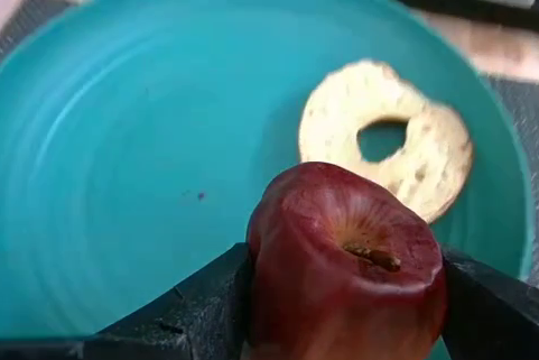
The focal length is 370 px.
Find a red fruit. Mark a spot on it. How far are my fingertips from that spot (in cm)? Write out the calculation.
Where the fingertips would meet: at (349, 260), depth ≈ 10.9 cm
Red fruit: at (350, 289), depth ≈ 7.5 cm
Forward = object depth - fingertip depth = 7.5 - 10.9 = -3.4 cm
Right of the fingertips ≈ -0.3 cm
Down from the fingertips ≈ 0.0 cm
Straight-line distance = √(forward² + right² + down²) = √((-3.4)² + (-0.3)² + 0.0²) = 3.4 cm
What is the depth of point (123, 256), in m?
0.164
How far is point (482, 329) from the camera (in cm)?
8.0
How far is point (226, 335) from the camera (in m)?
0.079
